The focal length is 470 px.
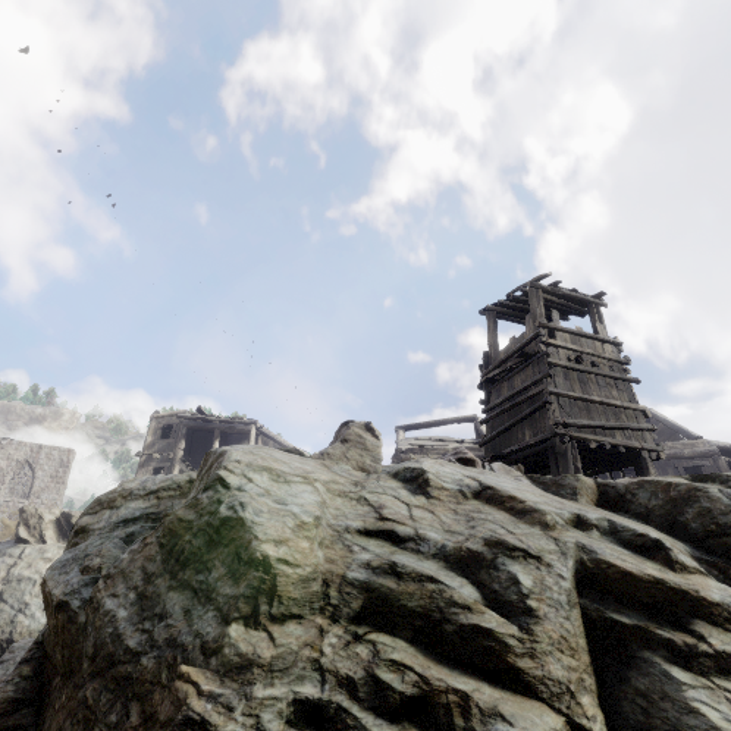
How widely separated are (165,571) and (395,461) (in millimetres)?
21056

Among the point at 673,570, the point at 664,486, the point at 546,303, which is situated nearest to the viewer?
the point at 673,570

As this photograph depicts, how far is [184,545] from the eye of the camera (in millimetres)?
3825

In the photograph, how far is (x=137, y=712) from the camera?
10.5 ft

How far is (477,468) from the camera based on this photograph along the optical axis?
622cm

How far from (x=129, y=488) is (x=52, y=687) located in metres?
2.44

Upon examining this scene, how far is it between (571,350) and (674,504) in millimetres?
10513

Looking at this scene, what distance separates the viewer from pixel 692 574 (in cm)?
420

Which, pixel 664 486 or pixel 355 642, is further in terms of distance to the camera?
pixel 664 486

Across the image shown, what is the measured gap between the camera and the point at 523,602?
12.1ft

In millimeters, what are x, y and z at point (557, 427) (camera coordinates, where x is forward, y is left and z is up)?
(13917, -5431, -1848)

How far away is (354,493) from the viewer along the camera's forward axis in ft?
15.7

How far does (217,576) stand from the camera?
349 centimetres

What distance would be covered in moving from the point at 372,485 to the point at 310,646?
6.06 feet

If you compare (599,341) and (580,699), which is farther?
(599,341)

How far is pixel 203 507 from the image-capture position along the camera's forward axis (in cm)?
396

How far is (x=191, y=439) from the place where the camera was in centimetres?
3117

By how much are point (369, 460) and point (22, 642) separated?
1595 cm

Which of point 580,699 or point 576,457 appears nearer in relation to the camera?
point 580,699

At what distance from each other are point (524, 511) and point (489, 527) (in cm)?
53

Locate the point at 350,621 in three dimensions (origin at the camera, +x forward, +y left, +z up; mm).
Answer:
(3582, 129, -1979)

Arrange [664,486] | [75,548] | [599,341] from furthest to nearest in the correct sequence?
[599,341] → [664,486] → [75,548]

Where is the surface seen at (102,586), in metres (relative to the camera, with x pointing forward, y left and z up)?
(4.09, 2.41, -2.03)
